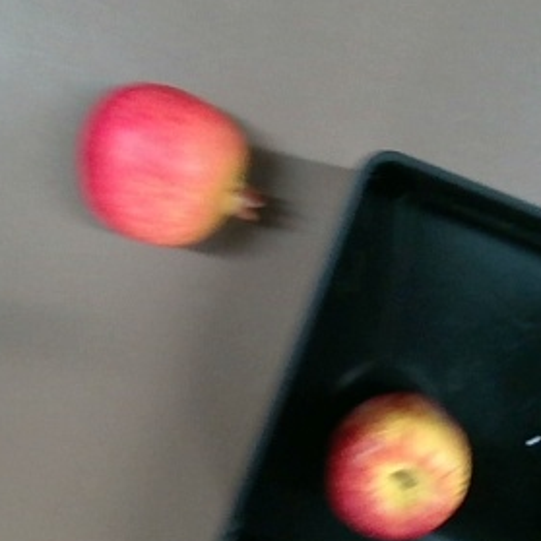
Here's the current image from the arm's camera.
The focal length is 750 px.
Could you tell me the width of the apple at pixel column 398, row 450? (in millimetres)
73 millimetres

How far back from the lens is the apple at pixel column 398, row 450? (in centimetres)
37 centimetres

